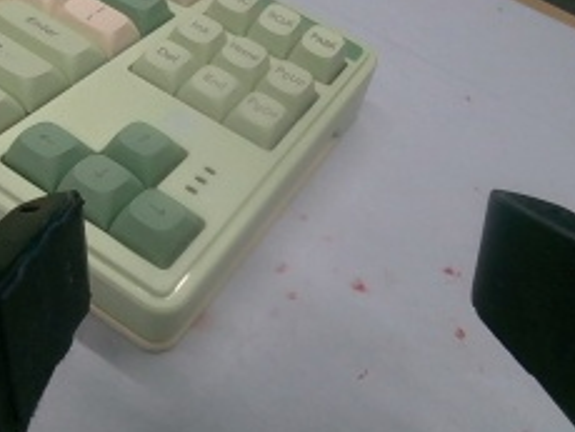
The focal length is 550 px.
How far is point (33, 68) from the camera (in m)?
0.17
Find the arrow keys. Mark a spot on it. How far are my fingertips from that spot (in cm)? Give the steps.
Where the fingertips would meet: pixel (282, 238), depth ≈ 11.2 cm
Arrow keys: pixel (103, 176), depth ≈ 14.8 cm
Ahead = object depth - fingertip depth = 14.8 - 11.2 = 3.6 cm
Right of the fingertips ≈ -4.5 cm
Down from the fingertips ≈ -1.5 cm
Distance = √(ahead² + right² + down²) = √(3.6² + (-4.5)² + (-1.5)²) = 6.0 cm
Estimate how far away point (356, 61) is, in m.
0.22
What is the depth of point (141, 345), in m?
0.15
